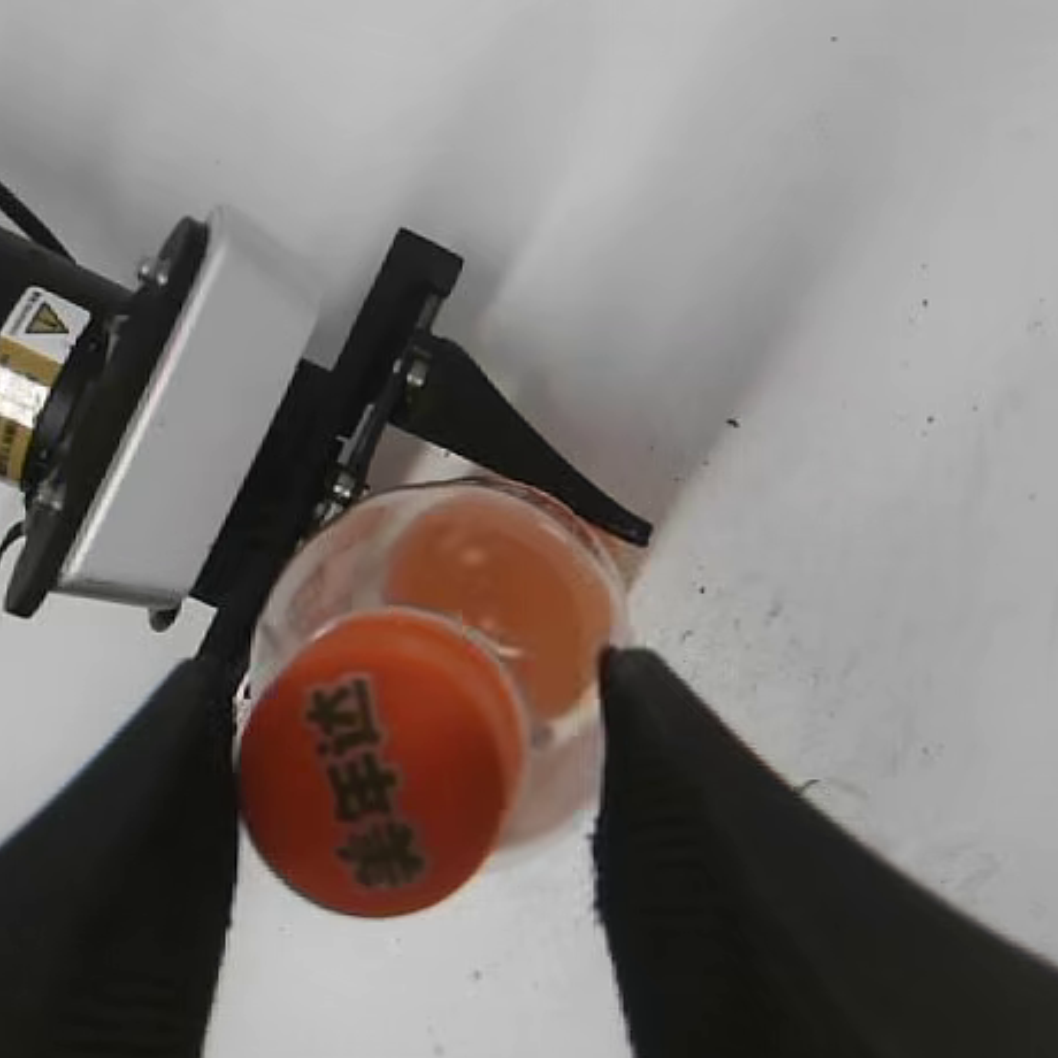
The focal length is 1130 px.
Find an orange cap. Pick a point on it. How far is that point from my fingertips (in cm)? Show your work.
Where the fingertips would meet: at (419, 745), depth: about 12.1 cm
Orange cap: at (387, 737), depth: about 11.8 cm
Forward = object depth - fingertip depth = 11.8 - 12.1 = -0.3 cm
Right of the fingertips: about -0.3 cm
Down from the fingertips: about -0.2 cm
Total distance = sqrt(forward^2 + right^2 + down^2) = sqrt((-0.3)^2 + (-0.3)^2 + (-0.2)^2) = 0.5 cm
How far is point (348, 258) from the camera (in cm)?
35.6
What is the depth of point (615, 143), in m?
0.34
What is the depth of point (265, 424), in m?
0.20
